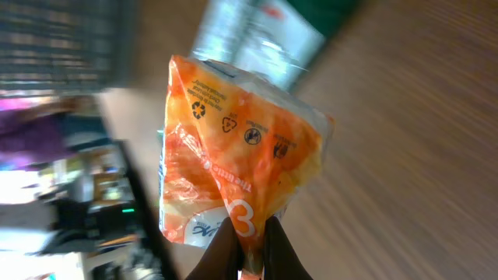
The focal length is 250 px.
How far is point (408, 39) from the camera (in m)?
0.143
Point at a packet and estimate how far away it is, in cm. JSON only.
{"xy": [246, 135], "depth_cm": 8.1}
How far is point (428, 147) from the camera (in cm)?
13.9
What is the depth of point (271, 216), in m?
0.085
